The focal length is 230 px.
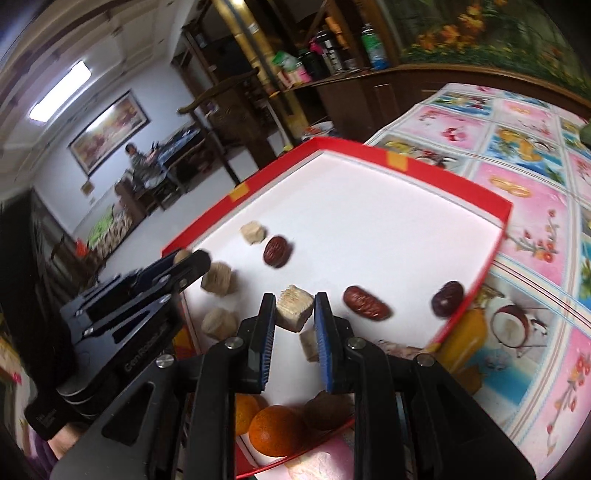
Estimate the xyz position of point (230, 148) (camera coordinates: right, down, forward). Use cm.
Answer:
(-111.0, -167.8, 367.4)

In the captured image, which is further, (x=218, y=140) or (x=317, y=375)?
(x=218, y=140)

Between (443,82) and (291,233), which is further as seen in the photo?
(443,82)

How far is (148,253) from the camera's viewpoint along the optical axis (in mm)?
2419

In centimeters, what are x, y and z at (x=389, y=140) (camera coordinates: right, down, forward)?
(13.4, -14.2, 27.1)

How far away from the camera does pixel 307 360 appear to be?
0.127m

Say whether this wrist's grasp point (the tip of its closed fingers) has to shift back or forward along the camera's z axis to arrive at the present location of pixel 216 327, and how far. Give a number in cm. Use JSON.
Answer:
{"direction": "forward", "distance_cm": 2.5}

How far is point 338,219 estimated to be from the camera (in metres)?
0.205

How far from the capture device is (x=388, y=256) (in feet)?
0.520

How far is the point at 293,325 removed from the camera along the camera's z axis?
0.371 feet

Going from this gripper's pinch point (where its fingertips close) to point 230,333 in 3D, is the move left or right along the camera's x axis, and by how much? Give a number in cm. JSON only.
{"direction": "left", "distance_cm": 4.9}

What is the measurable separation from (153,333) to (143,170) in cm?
378.8

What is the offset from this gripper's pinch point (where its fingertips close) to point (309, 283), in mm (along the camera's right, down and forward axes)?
(11, -6, 42)

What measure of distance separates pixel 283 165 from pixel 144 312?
0.244 m

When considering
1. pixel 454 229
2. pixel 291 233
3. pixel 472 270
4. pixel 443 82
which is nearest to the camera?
pixel 472 270

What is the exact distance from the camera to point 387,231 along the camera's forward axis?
174 millimetres

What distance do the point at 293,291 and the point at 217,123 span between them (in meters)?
4.266

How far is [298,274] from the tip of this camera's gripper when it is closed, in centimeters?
5.3

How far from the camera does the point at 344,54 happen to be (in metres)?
1.213

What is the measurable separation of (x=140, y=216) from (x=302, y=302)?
4.385 meters

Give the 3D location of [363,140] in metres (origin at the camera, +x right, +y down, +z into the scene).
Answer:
(0.493, -0.721, 1.432)

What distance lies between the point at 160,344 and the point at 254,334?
50 mm

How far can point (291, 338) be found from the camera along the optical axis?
5.80 inches

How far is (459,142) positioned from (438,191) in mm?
136

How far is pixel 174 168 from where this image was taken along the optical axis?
10.206 ft

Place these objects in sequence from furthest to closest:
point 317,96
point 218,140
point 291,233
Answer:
point 218,140 → point 317,96 → point 291,233

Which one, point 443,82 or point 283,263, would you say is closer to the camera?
point 283,263
